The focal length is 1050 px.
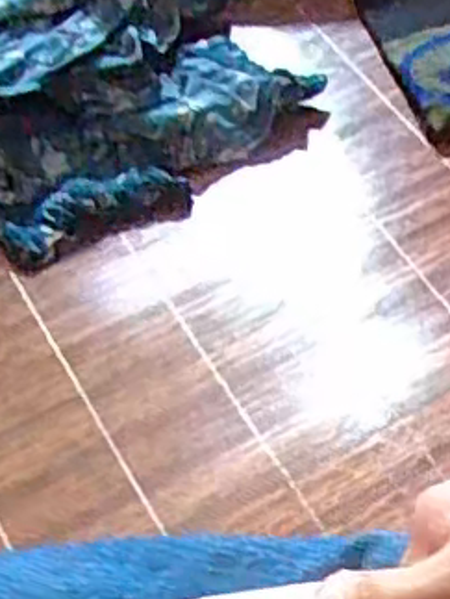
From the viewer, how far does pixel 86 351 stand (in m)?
0.541

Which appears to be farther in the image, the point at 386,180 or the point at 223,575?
the point at 386,180

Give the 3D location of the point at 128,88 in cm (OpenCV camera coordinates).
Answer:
(-5.2, -11.6, 59.8)

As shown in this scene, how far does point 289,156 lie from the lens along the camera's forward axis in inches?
23.95

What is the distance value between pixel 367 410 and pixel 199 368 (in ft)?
0.288

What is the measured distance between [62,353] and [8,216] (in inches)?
3.49

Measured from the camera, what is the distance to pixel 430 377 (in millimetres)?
509

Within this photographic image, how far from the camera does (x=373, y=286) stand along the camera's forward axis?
54.9cm

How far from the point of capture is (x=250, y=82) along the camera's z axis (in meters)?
0.603

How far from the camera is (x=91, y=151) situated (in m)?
0.596

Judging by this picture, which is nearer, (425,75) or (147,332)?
(147,332)

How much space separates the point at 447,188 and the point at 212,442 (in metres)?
0.200

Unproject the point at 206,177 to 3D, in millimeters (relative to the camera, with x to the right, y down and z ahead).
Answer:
(-10, -68, 598)

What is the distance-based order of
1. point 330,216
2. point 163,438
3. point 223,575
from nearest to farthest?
point 223,575, point 163,438, point 330,216

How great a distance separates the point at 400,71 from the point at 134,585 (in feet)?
1.158

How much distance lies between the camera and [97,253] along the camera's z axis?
57.9 cm

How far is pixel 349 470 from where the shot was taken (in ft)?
1.590

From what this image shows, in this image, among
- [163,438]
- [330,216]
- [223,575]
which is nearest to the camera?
[223,575]

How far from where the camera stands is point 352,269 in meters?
0.556

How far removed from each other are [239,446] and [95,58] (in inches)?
9.21

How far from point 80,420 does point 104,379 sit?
0.024 m

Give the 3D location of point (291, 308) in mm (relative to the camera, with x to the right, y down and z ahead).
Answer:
(34, 5, 543)

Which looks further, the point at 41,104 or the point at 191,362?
the point at 41,104
